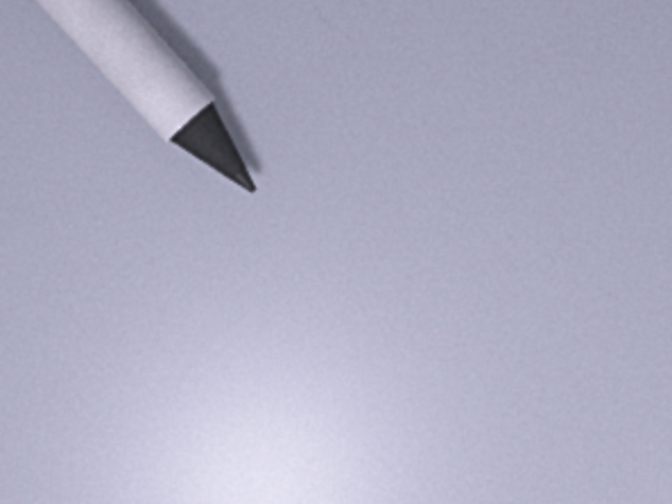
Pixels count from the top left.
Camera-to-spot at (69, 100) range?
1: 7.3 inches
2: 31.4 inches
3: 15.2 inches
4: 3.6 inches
3: 15.2 inches

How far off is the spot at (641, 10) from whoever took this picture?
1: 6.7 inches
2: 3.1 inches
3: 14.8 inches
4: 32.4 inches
3: 14.8 inches

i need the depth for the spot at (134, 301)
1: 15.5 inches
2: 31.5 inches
1: 15.5 inches

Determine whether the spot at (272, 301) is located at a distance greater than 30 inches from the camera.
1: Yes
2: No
2: No

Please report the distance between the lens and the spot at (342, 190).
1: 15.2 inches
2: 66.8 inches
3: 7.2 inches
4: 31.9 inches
1: 15.2 inches

